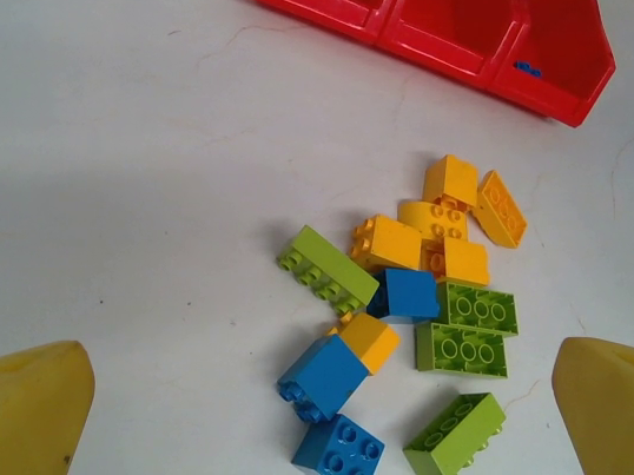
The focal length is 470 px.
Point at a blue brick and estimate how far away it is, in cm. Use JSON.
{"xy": [328, 374], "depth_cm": 27.0}
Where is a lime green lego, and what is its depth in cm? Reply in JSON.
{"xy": [317, 263], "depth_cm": 29.8}
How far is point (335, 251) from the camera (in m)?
0.304
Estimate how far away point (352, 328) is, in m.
0.301
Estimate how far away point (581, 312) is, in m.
0.411
